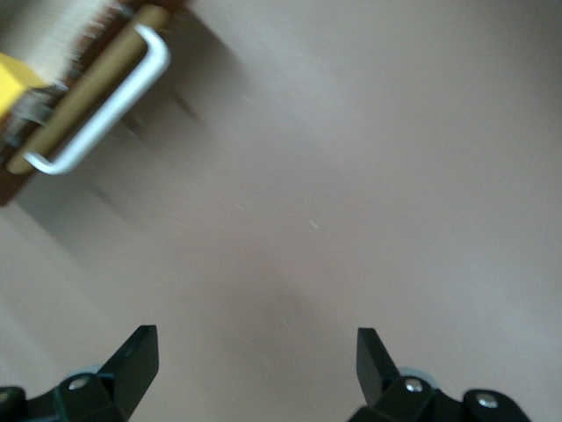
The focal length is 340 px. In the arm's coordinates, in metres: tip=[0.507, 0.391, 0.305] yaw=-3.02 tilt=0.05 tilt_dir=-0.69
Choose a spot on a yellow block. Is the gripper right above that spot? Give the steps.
Yellow block: pixel (18, 78)
Going straight down, the gripper lands at: (280, 237)
Offset right in the picture ≈ -0.226 m
Offset up in the picture ≈ 0.170 m
Picture right, in the arm's axes = (cos(yaw), sin(yaw)) = (cos(-3.02), sin(-3.02)) = (-0.993, -0.121)
Picture up, in the arm's axes = (-sin(yaw), cos(yaw)) = (0.121, -0.993)
Move = offset right × picture right + offset up × picture up = -0.226 × (-0.993, -0.121) + 0.170 × (0.121, -0.993) = (0.245, -0.141) m
Target = tip + move = (0.507, 0.391) + (0.245, -0.141) = (0.752, 0.250) m
Distance to move = √(0.245² + (-0.141)²) = 0.283 m
Lined up (within 0.02 m)? 0.283 ≥ 0.02, so no
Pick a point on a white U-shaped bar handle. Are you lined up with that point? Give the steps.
White U-shaped bar handle: pixel (153, 65)
Going straight down, the gripper lands at: (280, 237)
Offset right in the picture ≈ -0.112 m
Offset up in the picture ≈ 0.185 m
Picture right, in the arm's axes = (cos(yaw), sin(yaw)) = (cos(-3.02), sin(-3.02)) = (-0.993, -0.121)
Picture up, in the arm's axes = (-sin(yaw), cos(yaw)) = (0.121, -0.993)
Move = offset right × picture right + offset up × picture up = -0.112 × (-0.993, -0.121) + 0.185 × (0.121, -0.993) = (0.134, -0.170) m
Target = tip + move = (0.507, 0.391) + (0.134, -0.170) = (0.641, 0.221) m
Distance to move = √(0.134² + (-0.170)²) = 0.216 m
Lined up (within 0.02 m)? 0.216 ≥ 0.02, so no
